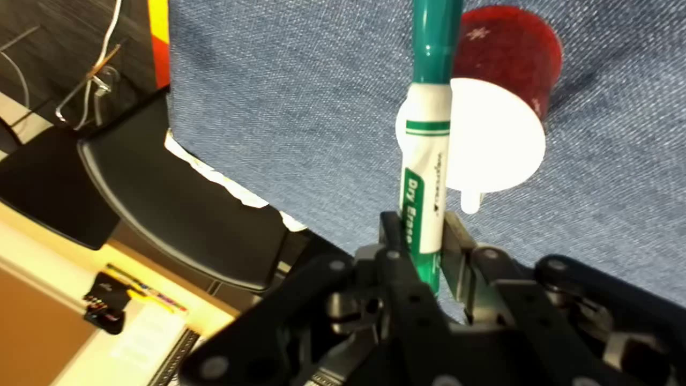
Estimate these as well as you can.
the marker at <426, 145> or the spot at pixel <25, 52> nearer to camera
marker at <426, 145>
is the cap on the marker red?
No, the marker's cap is green.
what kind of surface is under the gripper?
It's a surface covered in blue denim-like fabric.
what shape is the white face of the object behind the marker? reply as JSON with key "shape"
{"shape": "round"}
